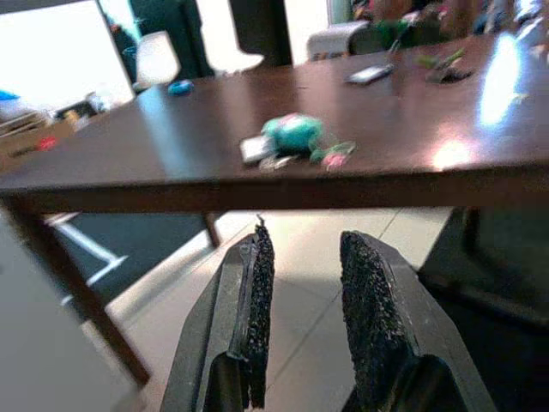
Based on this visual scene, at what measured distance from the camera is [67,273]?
793 millimetres

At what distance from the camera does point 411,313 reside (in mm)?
74

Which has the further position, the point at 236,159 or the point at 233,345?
the point at 236,159

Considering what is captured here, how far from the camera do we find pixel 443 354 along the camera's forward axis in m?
0.07

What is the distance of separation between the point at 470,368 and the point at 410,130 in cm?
45.9

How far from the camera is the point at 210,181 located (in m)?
0.51

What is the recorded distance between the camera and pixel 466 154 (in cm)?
40.9

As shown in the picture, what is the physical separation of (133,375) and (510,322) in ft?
3.31

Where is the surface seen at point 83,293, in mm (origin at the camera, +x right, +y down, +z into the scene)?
(-459, 220, 830)

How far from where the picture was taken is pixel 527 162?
38.0 centimetres

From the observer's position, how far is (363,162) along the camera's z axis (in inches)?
17.42

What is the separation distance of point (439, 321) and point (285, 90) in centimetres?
82.1

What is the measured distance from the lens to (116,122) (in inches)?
35.48

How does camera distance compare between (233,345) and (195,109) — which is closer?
(233,345)

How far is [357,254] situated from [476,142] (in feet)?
1.34

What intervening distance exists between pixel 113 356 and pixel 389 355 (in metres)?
1.05

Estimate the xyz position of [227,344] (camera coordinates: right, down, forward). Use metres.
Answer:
(-0.009, 0.028, 0.069)

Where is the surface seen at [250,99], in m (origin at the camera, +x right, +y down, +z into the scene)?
(-0.060, -0.246, 0.839)

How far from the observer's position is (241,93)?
34.73 inches

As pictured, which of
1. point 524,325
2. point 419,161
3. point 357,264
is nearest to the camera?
point 357,264

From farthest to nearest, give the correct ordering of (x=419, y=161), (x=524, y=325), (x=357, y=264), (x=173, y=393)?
1. (x=524, y=325)
2. (x=419, y=161)
3. (x=357, y=264)
4. (x=173, y=393)

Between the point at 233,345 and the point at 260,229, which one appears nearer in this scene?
the point at 233,345

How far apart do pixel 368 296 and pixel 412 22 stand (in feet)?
3.69
